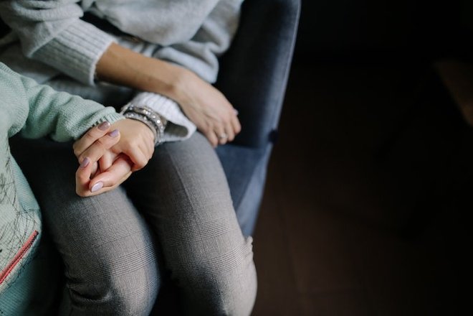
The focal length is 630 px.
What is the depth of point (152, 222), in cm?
87.9
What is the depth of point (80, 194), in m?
0.819
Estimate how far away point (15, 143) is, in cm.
89.9
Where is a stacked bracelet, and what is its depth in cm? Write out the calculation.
Pixel: (146, 119)
Edges: (125, 105), (163, 131)
Apparent size = sqrt((163 - 125)^2 + (131 - 105)^2) = 46 px
True size ≈ 6.5 cm
Distance = focal length * true size / apparent size = 630 * 6.5 / 46 = 89.0 cm
